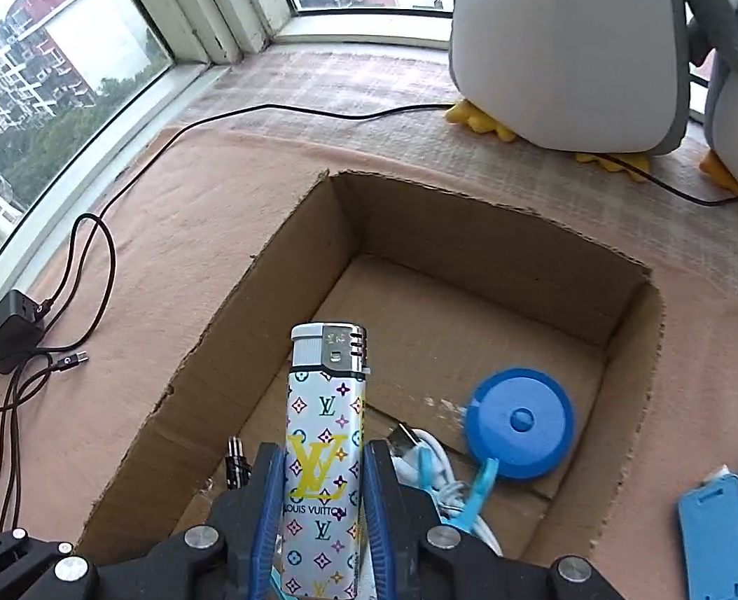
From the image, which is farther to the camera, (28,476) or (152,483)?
(28,476)

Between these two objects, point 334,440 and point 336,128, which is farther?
point 336,128

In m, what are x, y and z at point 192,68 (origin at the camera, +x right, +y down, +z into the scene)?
(-0.206, -0.293, 0.448)

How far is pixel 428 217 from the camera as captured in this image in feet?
0.678

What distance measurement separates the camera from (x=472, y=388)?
0.661ft

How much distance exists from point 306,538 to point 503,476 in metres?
0.109

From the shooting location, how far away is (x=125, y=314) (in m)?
0.285

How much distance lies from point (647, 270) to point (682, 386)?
0.275 ft

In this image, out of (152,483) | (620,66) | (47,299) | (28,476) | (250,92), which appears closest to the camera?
(152,483)

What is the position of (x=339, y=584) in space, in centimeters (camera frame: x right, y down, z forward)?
(-0.6, 7.6, 9.8)

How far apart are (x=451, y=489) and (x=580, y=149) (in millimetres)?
235

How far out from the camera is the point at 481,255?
0.205 metres

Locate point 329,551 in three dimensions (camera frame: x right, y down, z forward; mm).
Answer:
(-9, 66, 100)

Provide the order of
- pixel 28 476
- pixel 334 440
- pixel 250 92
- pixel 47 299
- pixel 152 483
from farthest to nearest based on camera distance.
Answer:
pixel 250 92 > pixel 47 299 > pixel 28 476 > pixel 152 483 > pixel 334 440

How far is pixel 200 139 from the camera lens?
379 mm

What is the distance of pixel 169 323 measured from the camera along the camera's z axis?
0.269 metres

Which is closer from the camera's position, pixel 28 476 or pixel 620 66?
pixel 620 66

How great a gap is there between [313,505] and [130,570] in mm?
52

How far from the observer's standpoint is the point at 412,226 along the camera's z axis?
21.8cm

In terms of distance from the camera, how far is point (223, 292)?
0.272 meters

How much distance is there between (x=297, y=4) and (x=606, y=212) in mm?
429

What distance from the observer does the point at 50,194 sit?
0.367 meters

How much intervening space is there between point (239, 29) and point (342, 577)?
0.541 meters
